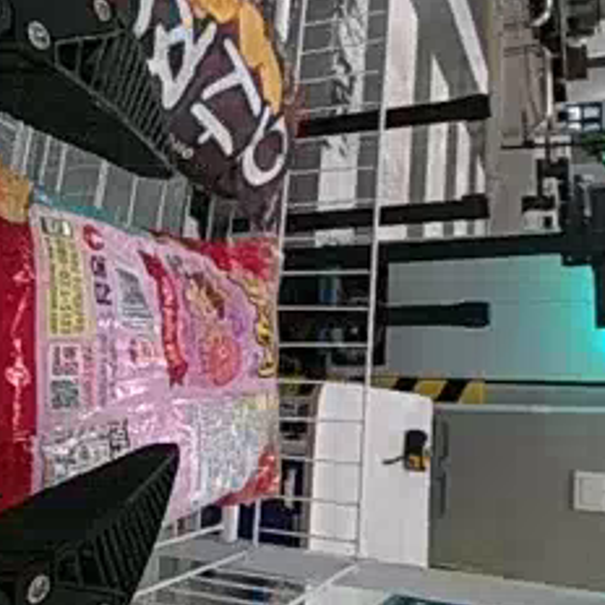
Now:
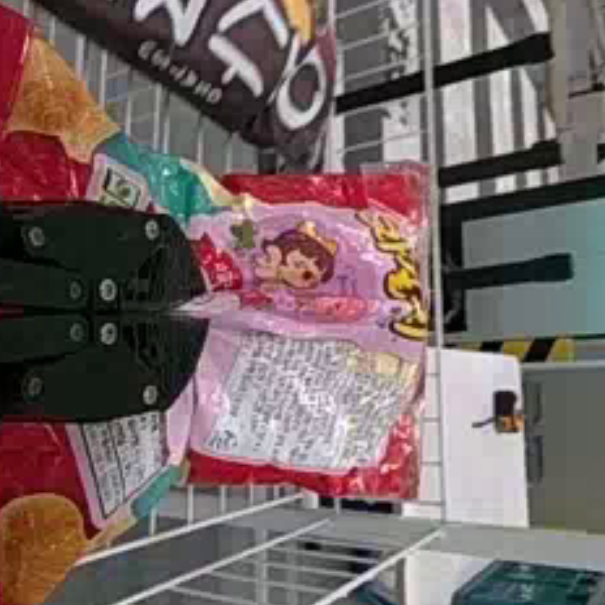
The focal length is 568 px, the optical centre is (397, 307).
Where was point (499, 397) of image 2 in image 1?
[409, 436]
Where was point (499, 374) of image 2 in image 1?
[412, 413]
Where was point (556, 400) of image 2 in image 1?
[464, 440]
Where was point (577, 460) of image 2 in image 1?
[477, 500]
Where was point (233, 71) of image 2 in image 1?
[208, 134]
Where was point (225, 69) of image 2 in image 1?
[202, 131]
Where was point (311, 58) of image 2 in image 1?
[278, 126]
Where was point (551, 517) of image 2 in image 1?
[450, 554]
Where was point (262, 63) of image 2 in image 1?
[234, 129]
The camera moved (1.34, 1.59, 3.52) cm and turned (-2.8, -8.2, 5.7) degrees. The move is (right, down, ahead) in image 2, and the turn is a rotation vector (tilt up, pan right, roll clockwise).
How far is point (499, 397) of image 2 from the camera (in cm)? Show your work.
Match in image 1: (409, 436)
Lens distortion: small
With the camera's turn undone = (409, 436) rotated by (2.8, 8.2, -5.7) degrees = (502, 403)
Disparity in y = 403 - 397 = 6 px, too small to triangulate
Depth by eye ~ 110.3 cm
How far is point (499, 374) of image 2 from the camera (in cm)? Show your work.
Match in image 1: (412, 413)
Lens distortion: small
With the camera's turn undone = (412, 413) rotated by (2.8, 8.2, -5.7) degrees = (503, 380)
Disparity in y = 380 - 374 = 6 px, too small to triangulate
Depth by eye ~ 111.9 cm
